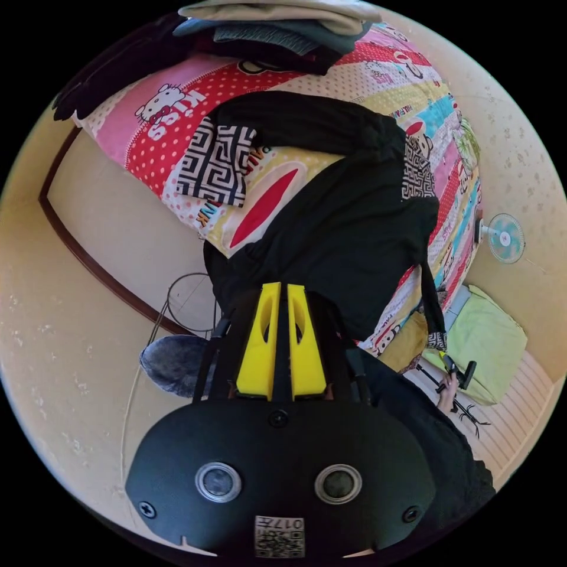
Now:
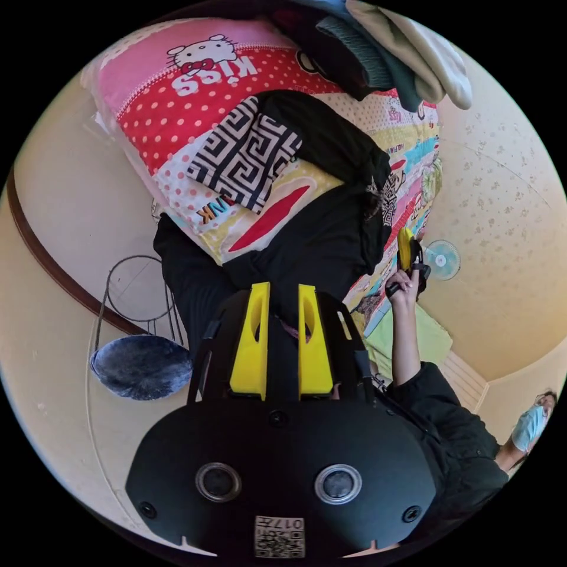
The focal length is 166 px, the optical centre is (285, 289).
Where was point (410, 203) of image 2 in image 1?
[453, 173]
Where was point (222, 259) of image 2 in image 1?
[228, 255]
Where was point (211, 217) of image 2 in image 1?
[206, 220]
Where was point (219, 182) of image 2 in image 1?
[201, 190]
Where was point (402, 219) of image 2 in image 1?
[448, 193]
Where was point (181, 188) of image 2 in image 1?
[179, 203]
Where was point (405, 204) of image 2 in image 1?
[446, 174]
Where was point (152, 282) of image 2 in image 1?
[208, 296]
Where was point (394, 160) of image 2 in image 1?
[406, 124]
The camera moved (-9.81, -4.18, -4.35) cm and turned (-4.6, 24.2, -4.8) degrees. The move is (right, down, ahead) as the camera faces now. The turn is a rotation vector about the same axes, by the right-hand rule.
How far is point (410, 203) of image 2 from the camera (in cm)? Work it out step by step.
In image 1: (453, 173)
Lens distortion: too large to triangulate
Depth ≈ 68.3 cm
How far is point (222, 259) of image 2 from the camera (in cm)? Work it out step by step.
In image 1: (228, 255)
Lens distortion: small
With the camera's turn undone = (228, 255) rotated by (4.6, -24.2, 4.8) degrees = (132, 218)
Parallax in x = 132 - 222 = -90 px
Pixels from centre = 132 - 285 = -153 px
Depth = (focal length * move right - pixels from centre * move ahead) / parallax = (166 * (-9.81) - (-153) * (-4.35)) / (-90) = (-1628.46 - 665.55) / (-90) = -2294.01 / (-90) = 25.5 cm
